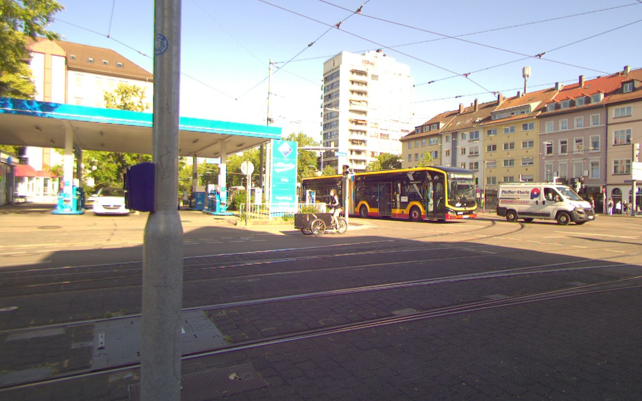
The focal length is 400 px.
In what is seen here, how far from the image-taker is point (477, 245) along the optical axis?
35.2 ft

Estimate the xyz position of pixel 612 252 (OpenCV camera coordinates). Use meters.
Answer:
(7.13, 1.23, 9.54)

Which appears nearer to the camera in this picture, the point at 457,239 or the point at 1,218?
the point at 457,239

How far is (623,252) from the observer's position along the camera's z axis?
969cm

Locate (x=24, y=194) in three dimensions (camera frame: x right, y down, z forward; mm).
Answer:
(-29639, -599, 41602)

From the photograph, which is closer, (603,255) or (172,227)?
(603,255)

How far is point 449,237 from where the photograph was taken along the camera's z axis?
1270 cm

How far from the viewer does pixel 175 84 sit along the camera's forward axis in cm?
171

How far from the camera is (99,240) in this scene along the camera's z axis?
1252cm

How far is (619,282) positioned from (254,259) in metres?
6.50

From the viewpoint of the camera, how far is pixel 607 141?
173 feet

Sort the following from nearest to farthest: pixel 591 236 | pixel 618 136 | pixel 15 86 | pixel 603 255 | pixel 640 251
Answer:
pixel 603 255 < pixel 640 251 < pixel 591 236 < pixel 15 86 < pixel 618 136

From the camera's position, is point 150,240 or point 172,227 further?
point 172,227

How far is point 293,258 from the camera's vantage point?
8128 millimetres

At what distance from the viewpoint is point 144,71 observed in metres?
1.63

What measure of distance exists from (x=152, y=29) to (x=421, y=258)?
7.65 meters

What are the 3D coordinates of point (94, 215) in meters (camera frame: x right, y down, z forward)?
(-10.83, 0.68, 19.77)

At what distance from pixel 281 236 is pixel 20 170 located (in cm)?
4620

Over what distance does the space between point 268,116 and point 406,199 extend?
13.9m

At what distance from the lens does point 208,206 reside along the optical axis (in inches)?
1091

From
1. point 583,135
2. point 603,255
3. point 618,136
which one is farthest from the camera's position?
point 583,135

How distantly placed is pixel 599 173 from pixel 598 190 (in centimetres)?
435

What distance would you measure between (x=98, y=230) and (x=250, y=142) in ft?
48.0
